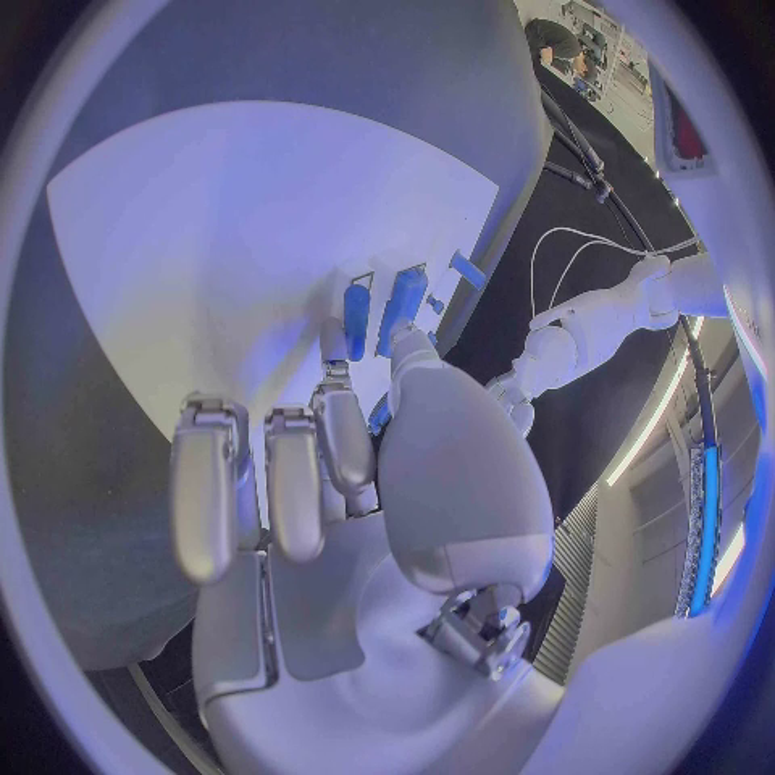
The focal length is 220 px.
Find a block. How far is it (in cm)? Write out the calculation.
Position in the image: (401, 309)
Endpoints: (386, 305), (415, 315)
Size in the image = √((415 − 386)² + (315 − 305)²) = 31 px
Actual size ≈ 2.3 cm
Distance from the camera = focal length × actual size / size in the image = 220 × 2.3 / 31 = 16.3 cm
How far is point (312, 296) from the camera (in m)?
0.114
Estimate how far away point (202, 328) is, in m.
0.071
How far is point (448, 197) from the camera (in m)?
0.157
